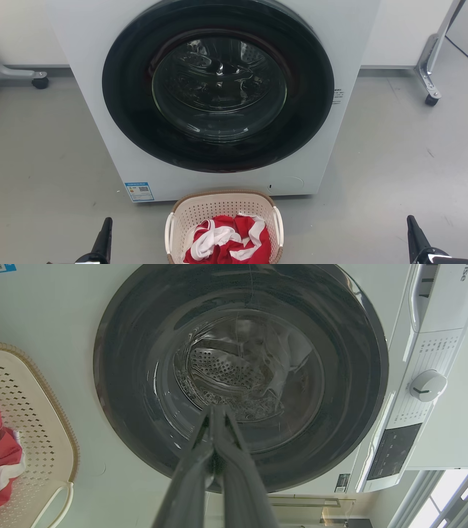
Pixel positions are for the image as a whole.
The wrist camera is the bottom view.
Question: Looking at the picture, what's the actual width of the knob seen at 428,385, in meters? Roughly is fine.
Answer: 0.05 meters

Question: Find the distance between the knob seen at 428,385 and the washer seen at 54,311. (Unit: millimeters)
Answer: 615 millimeters

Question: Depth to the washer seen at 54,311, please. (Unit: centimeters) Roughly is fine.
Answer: 38 centimeters

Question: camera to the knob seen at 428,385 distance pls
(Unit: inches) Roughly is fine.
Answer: 15 inches

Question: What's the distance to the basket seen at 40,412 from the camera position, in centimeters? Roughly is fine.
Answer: 43 centimeters

